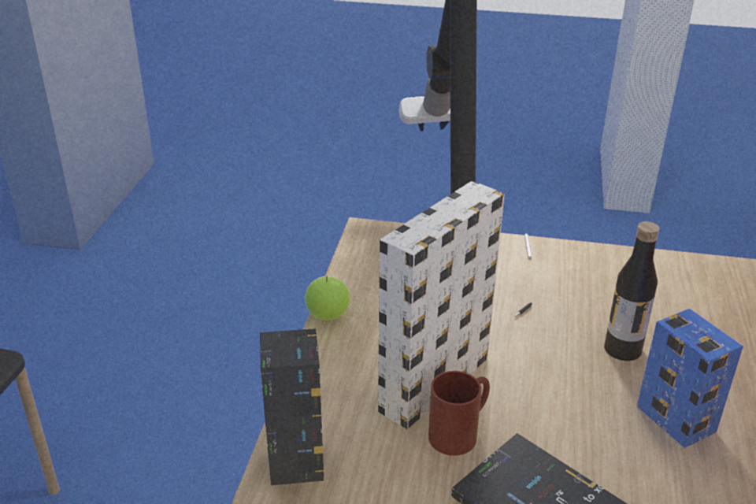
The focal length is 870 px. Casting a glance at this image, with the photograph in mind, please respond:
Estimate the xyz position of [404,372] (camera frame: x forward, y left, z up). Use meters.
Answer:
(1.191, -0.036, -0.166)

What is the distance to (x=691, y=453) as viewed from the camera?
3.970 ft

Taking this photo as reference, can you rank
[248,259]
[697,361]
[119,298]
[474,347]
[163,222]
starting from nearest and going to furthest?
[697,361]
[474,347]
[119,298]
[248,259]
[163,222]

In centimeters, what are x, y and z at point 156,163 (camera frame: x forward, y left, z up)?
(386.0, 98.6, 39.4)

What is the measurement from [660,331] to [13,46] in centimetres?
241.9

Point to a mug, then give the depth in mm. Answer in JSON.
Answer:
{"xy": [456, 419], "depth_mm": 1164}

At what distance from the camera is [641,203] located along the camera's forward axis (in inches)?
138.15

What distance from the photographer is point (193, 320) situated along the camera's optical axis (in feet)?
9.598

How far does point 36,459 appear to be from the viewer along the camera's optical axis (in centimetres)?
240.2

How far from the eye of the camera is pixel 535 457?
117.9 cm

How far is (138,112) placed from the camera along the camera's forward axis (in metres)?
3.635

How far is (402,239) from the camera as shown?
3.625 ft

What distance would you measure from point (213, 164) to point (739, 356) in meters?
2.998

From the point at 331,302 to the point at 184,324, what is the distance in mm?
1611

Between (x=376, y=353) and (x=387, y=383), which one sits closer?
(x=387, y=383)

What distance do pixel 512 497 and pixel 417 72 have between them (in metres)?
3.878

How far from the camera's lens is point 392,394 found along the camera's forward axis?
1230 mm

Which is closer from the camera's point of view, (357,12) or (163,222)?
(163,222)
